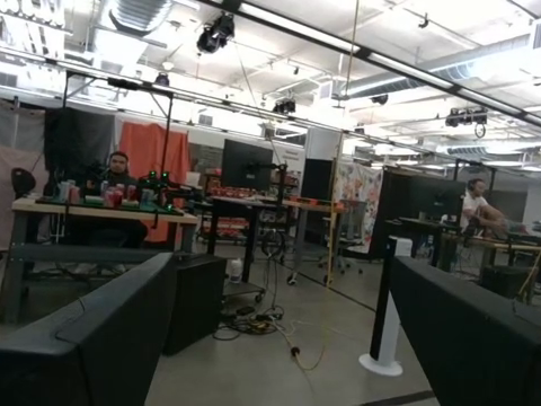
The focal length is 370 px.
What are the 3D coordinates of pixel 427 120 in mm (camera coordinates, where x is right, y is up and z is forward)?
(2206, 1167, 5253)

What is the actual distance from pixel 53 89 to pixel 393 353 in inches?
167.59

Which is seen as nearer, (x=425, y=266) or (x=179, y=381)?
(x=425, y=266)

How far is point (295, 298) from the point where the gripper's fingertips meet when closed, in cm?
329.2

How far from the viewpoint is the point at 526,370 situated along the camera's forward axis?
0.063 meters

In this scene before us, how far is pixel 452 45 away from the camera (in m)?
3.894

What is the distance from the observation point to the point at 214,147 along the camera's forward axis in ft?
15.381

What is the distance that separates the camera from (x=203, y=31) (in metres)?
3.598

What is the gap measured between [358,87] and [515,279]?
2.684 m

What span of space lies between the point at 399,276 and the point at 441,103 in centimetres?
586.1

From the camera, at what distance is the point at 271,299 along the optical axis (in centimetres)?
321.4

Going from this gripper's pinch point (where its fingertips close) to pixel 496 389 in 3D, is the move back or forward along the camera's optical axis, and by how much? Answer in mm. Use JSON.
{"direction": "back", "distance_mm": 40}

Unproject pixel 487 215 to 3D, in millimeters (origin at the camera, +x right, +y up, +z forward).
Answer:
(2540, -152, 4394)

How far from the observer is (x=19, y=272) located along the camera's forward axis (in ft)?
6.716

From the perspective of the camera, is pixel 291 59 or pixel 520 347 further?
pixel 291 59

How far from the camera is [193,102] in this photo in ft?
15.013

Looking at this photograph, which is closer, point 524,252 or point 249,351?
point 249,351

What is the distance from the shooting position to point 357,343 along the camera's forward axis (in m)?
2.528

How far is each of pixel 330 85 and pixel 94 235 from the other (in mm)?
3576

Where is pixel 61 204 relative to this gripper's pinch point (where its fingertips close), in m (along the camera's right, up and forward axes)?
(-1.092, 0.012, 1.723)

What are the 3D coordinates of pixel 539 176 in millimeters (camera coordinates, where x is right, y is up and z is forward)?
(3596, 355, 5048)

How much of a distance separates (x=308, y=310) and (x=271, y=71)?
9.865ft

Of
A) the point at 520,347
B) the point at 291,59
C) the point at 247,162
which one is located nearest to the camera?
the point at 520,347

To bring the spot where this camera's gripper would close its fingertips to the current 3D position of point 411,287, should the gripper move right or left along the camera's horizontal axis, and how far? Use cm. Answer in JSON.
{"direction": "right", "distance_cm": 3.2}

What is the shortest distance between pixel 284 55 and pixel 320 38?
1.412 m

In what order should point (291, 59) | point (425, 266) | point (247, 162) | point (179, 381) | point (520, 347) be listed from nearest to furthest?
1. point (520, 347)
2. point (425, 266)
3. point (179, 381)
4. point (247, 162)
5. point (291, 59)

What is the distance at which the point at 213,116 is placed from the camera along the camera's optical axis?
480.8cm
